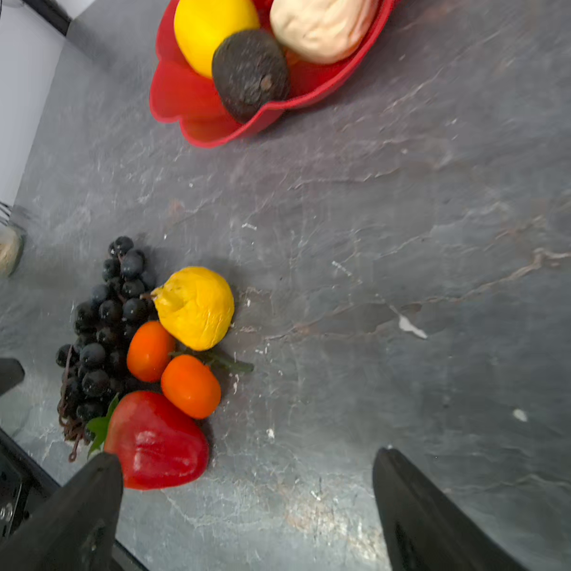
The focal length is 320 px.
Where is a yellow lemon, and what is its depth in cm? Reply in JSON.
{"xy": [194, 300], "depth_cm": 21.1}
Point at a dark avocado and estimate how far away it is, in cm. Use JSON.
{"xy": [248, 60], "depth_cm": 20.8}
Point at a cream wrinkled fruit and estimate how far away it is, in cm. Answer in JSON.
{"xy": [321, 28], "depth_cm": 19.5}
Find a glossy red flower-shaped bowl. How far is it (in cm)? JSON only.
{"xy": [185, 100], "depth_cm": 28.8}
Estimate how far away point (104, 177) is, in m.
0.416
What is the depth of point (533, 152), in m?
0.158
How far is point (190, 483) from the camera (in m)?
0.230
